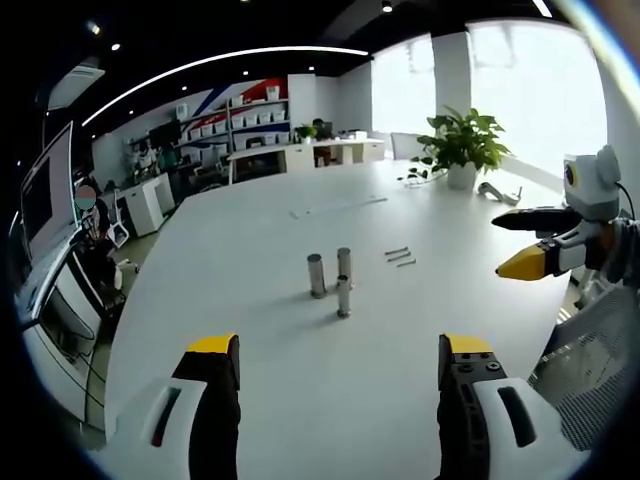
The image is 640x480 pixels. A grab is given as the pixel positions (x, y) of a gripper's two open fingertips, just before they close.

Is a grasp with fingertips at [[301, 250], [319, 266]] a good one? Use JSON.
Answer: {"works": false, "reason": "finger_hits_object"}

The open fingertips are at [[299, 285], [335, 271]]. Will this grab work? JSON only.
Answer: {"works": true}

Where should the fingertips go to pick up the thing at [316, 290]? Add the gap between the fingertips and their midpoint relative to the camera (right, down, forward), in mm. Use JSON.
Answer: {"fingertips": [[302, 277], [330, 274]], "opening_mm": 40, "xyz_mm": [-24, 44, 294]}

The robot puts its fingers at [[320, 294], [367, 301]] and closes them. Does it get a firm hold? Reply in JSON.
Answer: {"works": true}

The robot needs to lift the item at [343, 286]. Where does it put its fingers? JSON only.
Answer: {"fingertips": [[323, 292], [365, 302]]}

